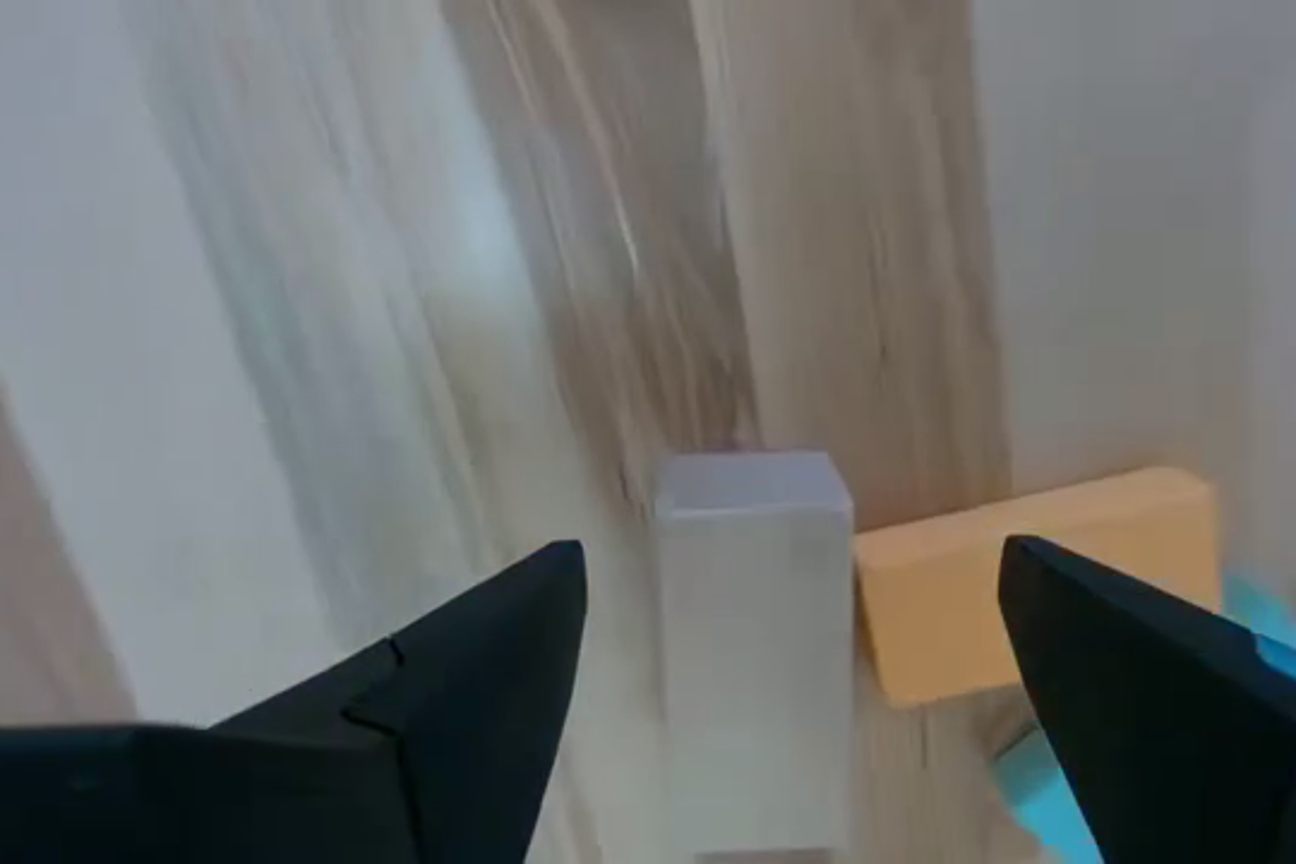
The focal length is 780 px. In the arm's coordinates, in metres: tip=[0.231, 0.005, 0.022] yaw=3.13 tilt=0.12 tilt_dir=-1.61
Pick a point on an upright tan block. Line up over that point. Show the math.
Upright tan block: pixel (752, 630)
Where the gripper would land: (786, 550)
Error right in the picture ≈ -0.005 m
Error up in the picture ≈ -0.014 m
Picture right, in the arm's axes = (cos(yaw), sin(yaw)) = (cos(3.13), sin(3.13)) = (-1.000, 0.012)
Picture up, in the arm's axes = (-sin(yaw), cos(yaw)) = (-0.012, -1.000)
Move = error right × picture right + error up × picture up = -0.005 × (-1.000, 0.012) + (-0.014) × (-0.012, -1.000) = (0.005, 0.014) m
Target = tip + move = (0.231, 0.005) + (0.005, 0.014) = (0.236, 0.019) m
Distance to move = √(0.005² + 0.014²) = 0.015 m
Already lined up (within 0.02 m)? 0.015 < 0.02, so yes
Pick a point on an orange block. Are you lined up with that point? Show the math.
Orange block: pixel (946, 603)
Where the gripper would land: (786, 550)
Error right in the picture ≈ 0.030 m
Error up in the picture ≈ -0.016 m
Picture right, in the arm's axes = (cos(yaw), sin(yaw)) = (cos(3.13), sin(3.13)) = (-1.000, 0.012)
Picture up, in the arm's axes = (-sin(yaw), cos(yaw)) = (-0.012, -1.000)
Move = error right × picture right + error up × picture up = 0.030 × (-1.000, 0.012) + (-0.016) × (-0.012, -1.000) = (-0.030, 0.016) m
Target = tip + move = (0.231, 0.005) + (-0.030, 0.016) = (0.201, 0.021) m
Distance to move = √((-0.030)² + 0.016²) = 0.034 m
Lined up (within 0.02 m)? 0.034 ≥ 0.02, so no
